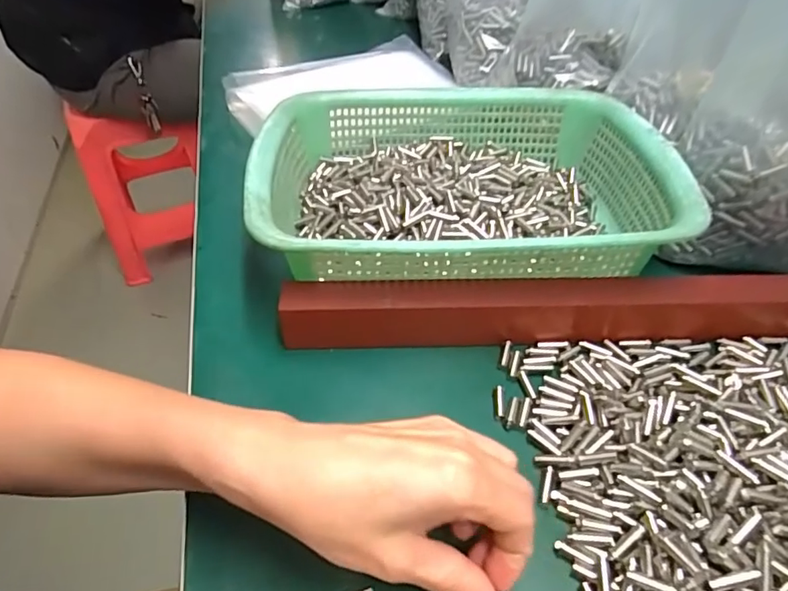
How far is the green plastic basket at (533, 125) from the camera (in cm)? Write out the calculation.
Opposite edges: (242, 190), (699, 184)
Real span ≈ 35.3 cm
Span in pixels = √((699 - 242)² + (190 - 184)²) = 457 px
Focal length ≈ 520 px
Depth = focal length × real span / span in pixels = 520 × 35.3 / 457 = 40.2 cm
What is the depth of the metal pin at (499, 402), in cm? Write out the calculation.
Opposite edges: (498, 385), (500, 419)
Real span ≈ 2.0 cm
Span in pixels = √((500 - 498)² + (419 - 385)²) = 34 px
Depth = focal length × real span / span in pixels = 520 × 2.0 / 34 = 30.6 cm
